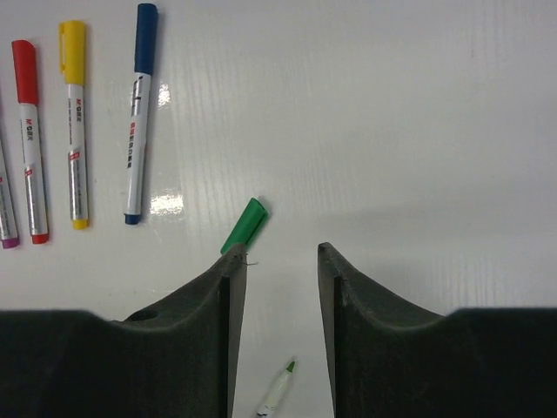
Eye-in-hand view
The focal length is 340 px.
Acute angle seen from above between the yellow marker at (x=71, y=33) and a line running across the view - 87 degrees
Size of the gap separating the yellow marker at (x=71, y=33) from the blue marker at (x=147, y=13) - 33mm
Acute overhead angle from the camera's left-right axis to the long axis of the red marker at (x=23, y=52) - 90 degrees
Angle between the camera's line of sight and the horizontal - 76 degrees
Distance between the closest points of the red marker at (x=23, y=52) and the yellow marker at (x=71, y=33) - 27mm
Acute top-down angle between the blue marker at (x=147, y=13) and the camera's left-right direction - 82 degrees
